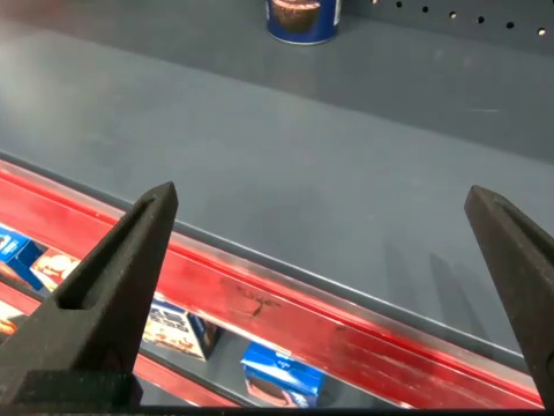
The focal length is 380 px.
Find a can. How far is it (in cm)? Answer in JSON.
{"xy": [302, 19], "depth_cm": 29.8}
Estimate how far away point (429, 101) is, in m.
0.24
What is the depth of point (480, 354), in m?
0.15
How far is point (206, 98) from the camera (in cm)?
25.0
